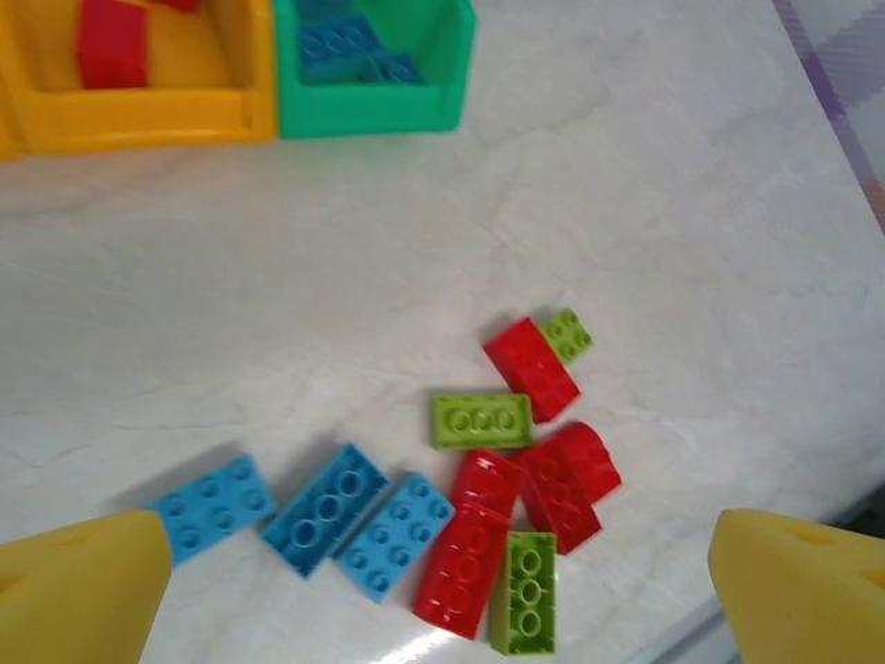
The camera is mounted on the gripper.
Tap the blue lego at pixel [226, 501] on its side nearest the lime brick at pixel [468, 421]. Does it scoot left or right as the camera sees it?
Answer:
left
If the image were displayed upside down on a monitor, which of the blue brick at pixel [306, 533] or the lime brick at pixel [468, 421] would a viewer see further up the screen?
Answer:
the blue brick
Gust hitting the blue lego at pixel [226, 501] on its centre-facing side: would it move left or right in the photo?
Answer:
left
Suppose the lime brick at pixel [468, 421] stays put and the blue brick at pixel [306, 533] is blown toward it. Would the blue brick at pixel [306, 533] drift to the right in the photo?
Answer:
yes
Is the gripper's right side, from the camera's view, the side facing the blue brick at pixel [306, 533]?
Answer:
no
